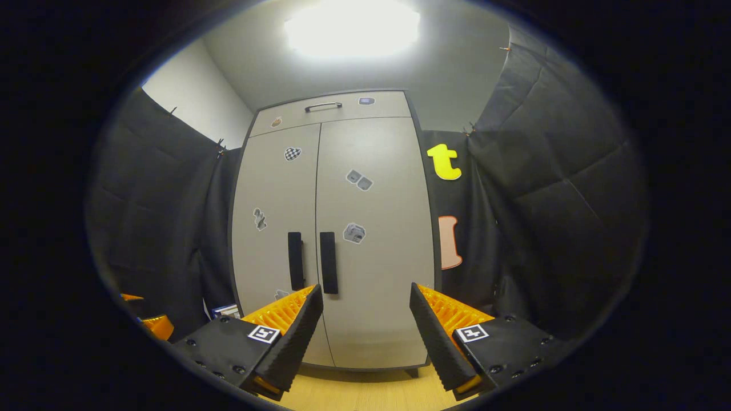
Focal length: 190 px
Along the camera's viewing axis, the shut shoe cabinet at 371,285 is 14.0 inches out.
A straight line from point 240,115 to the shut shoe cabinet at 371,285 would be 94.4 inches long.
Point 263,103 appears at a camera distance of 65.7 inches.
From the camera's viewpoint, the farther of point 453,224 and point 289,115 is point 453,224.
Of point 240,115 and point 257,131, the camera is farther from point 240,115.
